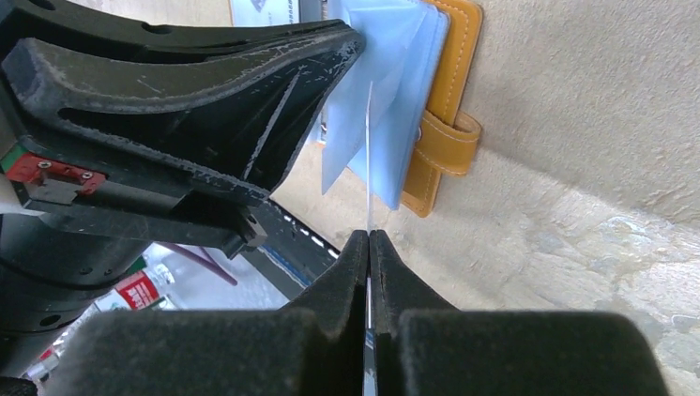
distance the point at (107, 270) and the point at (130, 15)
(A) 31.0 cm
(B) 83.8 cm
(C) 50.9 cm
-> A
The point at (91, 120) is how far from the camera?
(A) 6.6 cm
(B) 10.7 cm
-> B
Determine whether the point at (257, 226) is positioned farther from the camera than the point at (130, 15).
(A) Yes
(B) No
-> B
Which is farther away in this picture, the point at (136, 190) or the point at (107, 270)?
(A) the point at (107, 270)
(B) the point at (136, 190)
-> A
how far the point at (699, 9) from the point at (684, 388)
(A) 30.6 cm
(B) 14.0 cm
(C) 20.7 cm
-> B
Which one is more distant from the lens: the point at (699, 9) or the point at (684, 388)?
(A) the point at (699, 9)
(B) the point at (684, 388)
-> B
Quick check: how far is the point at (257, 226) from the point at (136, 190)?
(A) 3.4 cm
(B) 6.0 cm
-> B
